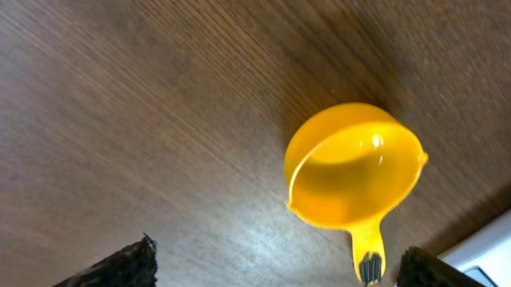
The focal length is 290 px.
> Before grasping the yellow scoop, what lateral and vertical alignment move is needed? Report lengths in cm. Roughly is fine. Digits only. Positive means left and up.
(-4, 0)
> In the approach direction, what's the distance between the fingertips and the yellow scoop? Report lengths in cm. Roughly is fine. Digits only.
7
